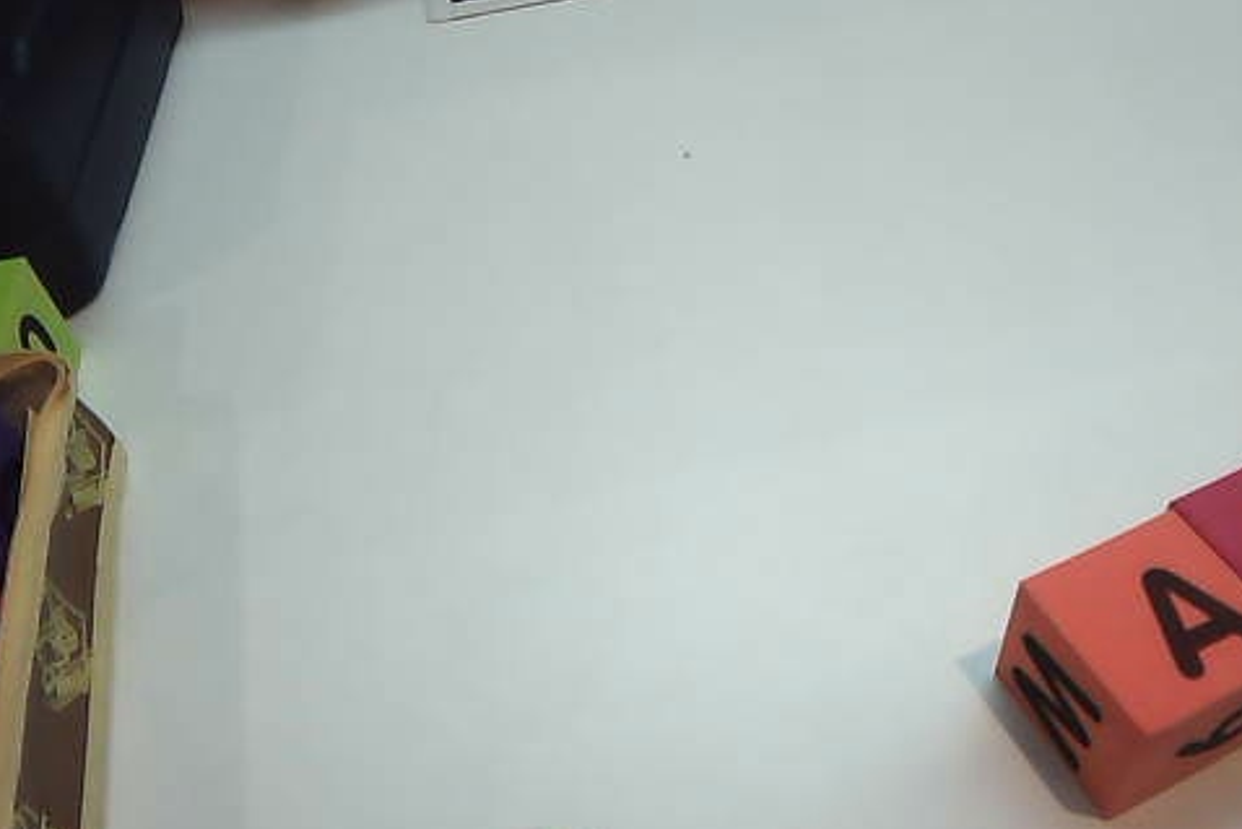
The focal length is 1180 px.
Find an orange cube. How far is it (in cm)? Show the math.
Pixel: (1149, 658)
Edge pixels: (1044, 729), (1240, 582)
Size in pixels = √((1240 - 1044)² + (729 - 582)²) = 245 px
Physical size ≈ 6.5 cm
Distance from the camera = focal length × physical size / size in pixels = 1180 × 6.5 / 245 = 31.3 cm
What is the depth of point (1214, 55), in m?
0.555
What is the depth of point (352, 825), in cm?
33.9
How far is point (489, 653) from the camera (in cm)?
37.2
